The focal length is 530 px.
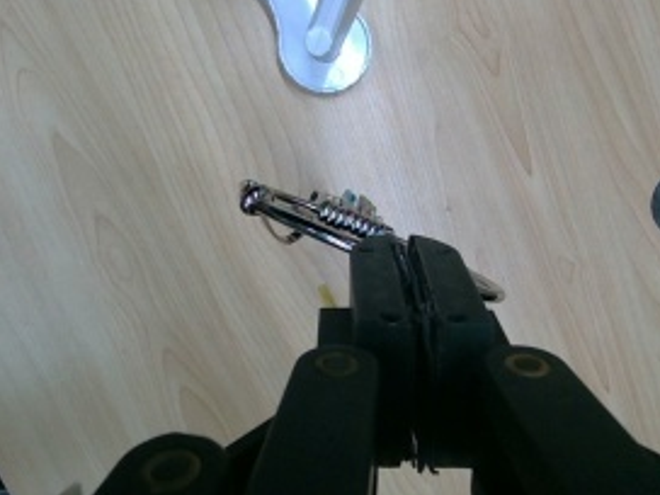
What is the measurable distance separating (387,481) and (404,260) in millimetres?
323

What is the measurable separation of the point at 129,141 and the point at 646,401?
419 millimetres

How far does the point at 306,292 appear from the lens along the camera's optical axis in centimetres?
35.9

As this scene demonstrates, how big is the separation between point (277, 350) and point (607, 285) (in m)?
0.245

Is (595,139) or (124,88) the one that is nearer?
(124,88)

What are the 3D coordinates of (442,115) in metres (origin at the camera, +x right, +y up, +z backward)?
(0.076, 0.089, -0.350)

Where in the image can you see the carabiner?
(314, 212)

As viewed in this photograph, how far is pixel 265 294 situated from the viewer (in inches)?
14.03

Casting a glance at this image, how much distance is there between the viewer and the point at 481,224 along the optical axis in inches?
14.31

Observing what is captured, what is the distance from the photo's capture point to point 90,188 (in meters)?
0.337

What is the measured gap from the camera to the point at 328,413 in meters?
0.062

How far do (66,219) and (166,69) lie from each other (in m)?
0.113

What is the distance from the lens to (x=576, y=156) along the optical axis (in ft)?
1.190

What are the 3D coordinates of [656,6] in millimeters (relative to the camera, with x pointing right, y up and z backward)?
(226, 168, -352)

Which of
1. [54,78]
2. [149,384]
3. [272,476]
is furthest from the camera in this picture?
[149,384]

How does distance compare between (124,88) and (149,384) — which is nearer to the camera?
(124,88)

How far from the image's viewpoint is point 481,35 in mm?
345

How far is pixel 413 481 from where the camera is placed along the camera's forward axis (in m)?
0.387
